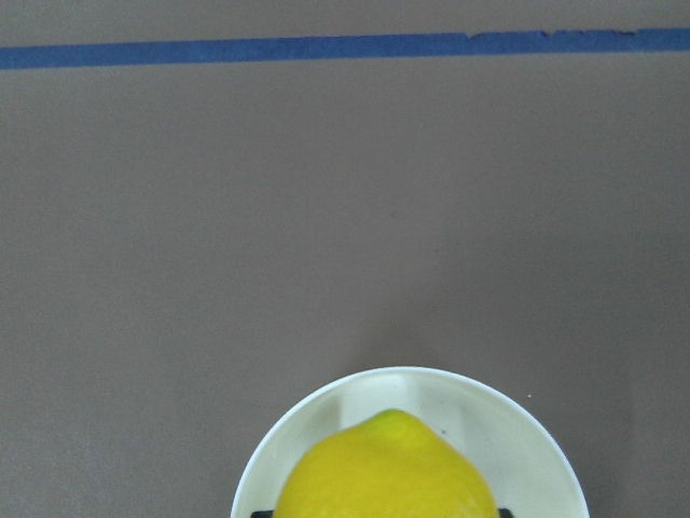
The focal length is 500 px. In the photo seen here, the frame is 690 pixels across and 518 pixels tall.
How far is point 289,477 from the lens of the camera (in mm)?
192

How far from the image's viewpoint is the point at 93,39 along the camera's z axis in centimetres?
21.9

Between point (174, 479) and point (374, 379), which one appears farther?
point (174, 479)

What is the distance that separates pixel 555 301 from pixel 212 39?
184 mm

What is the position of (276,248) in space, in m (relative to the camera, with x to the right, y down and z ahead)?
(-0.030, -0.006, 0.215)

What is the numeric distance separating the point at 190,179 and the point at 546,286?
6.22 inches

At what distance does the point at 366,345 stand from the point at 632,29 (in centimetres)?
17.3

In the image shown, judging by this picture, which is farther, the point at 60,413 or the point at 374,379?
the point at 60,413

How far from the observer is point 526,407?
0.210 metres

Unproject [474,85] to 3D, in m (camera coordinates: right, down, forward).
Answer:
(0.055, -0.074, 0.212)

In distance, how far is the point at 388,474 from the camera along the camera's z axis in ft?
0.583

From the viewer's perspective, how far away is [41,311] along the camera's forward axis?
22.0cm

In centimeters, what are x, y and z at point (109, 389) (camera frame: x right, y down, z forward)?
(-10.3, 5.5, 21.9)

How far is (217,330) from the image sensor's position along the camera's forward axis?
21.7cm

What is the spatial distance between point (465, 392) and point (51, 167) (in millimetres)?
200

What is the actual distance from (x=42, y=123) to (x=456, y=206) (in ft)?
0.605

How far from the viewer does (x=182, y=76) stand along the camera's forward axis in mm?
217

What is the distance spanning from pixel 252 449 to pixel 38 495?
0.099m

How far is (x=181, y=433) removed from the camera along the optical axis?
217 millimetres

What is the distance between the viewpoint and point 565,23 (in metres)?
0.210
